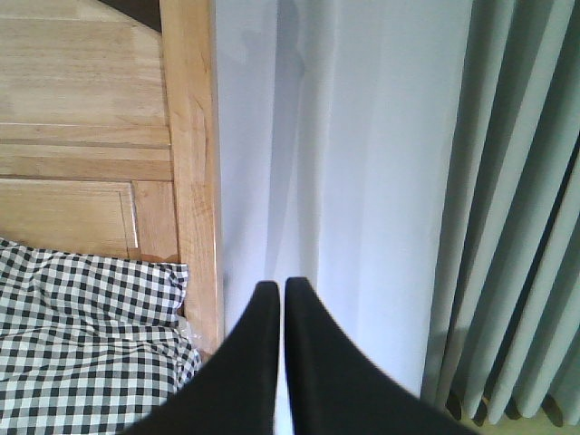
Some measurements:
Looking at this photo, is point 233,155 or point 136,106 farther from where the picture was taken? Point 233,155 is further.
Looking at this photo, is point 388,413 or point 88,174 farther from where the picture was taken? Point 88,174 is further.
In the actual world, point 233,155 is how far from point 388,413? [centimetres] 75.8cm or so.
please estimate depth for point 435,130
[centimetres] It's about 75.2cm away.
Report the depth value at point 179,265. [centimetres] I'd say 74.4cm.
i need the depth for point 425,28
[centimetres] Roughly 70.1cm.
